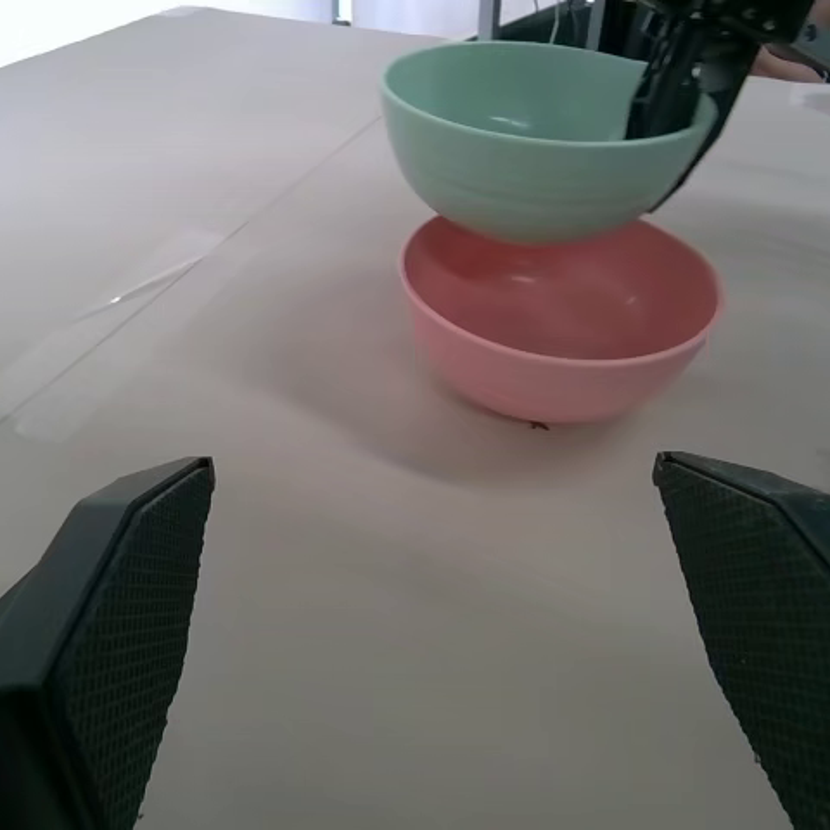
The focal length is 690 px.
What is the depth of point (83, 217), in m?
0.447
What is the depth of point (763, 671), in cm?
7.5
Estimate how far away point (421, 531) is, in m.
0.249
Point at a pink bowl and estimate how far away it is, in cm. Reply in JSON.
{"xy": [571, 332], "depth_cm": 32.2}
